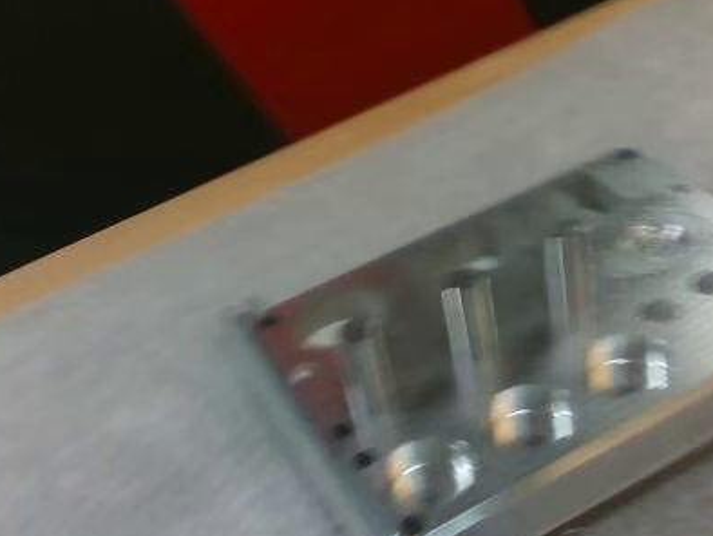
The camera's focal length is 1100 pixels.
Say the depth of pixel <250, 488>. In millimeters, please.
around 548 millimeters

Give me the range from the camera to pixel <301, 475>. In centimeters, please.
around 54.7 centimeters

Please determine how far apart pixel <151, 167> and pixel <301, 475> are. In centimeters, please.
around 62.2 centimeters

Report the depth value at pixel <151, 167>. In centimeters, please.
around 110.9 centimeters

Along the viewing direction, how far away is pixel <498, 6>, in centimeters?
around 120.3 centimeters

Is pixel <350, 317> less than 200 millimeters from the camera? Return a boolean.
false

